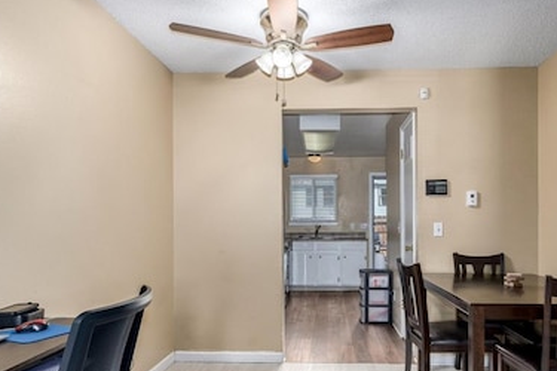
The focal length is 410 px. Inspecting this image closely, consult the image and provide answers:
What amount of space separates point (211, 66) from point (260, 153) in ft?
2.60

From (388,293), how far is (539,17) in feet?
10.4

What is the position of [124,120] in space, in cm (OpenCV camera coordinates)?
(-100, -40, 289)

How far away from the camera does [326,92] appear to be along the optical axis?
3550 millimetres

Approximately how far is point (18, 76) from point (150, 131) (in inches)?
50.5

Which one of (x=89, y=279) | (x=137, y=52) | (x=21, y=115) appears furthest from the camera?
(x=137, y=52)

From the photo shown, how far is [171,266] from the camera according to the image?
352cm

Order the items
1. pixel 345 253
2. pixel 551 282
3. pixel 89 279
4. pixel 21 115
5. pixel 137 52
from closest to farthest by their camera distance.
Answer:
pixel 551 282 < pixel 21 115 < pixel 89 279 < pixel 137 52 < pixel 345 253

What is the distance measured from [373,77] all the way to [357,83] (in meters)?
0.15

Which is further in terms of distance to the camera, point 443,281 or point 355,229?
point 355,229

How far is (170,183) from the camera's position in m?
3.58

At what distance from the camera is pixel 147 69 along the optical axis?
3281mm

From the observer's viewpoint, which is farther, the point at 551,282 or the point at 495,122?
the point at 495,122

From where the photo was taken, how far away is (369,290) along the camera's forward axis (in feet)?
15.3

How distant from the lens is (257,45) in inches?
92.4

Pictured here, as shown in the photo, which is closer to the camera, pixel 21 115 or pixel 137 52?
pixel 21 115

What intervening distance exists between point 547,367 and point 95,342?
185cm

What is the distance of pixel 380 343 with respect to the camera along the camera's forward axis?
3.80m

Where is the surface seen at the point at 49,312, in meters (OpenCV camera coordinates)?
(-1.11, 0.63, 2.07)

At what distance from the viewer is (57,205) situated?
2191mm

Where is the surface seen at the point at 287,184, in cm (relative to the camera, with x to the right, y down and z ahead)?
(21, 2, 784)

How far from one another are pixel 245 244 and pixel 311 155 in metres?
3.84

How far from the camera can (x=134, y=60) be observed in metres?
3.09
